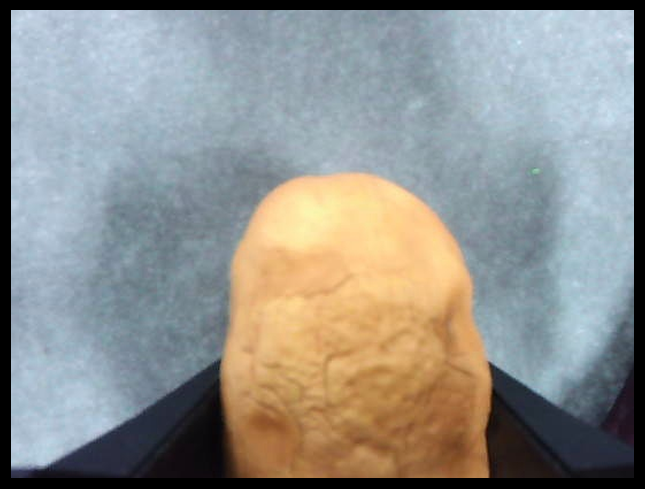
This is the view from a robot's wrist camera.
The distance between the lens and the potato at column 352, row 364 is 8.3 cm.
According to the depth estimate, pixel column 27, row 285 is 15.2 cm from the camera.
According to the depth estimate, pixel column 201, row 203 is 15.2 cm from the camera.
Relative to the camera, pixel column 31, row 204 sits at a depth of 15.2 cm.
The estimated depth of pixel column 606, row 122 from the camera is 15.1 cm.
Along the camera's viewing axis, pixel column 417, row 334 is 8.5 cm out.
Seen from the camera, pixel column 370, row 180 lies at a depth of 10.1 cm.
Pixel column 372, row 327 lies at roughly 8.4 cm from the camera.
